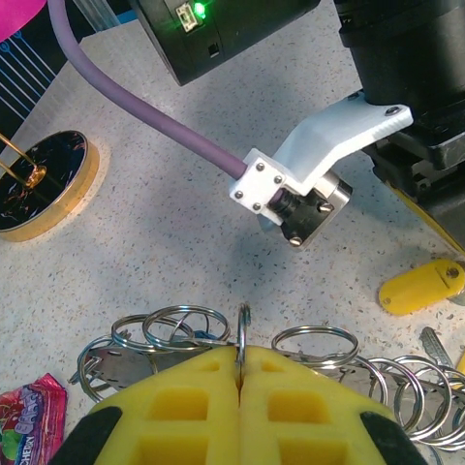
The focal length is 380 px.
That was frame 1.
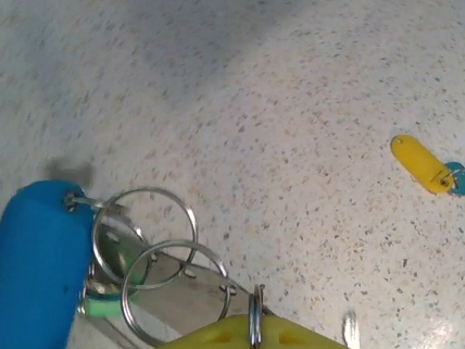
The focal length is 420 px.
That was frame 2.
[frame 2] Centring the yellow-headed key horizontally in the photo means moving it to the left.
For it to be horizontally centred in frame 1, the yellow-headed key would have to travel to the left.
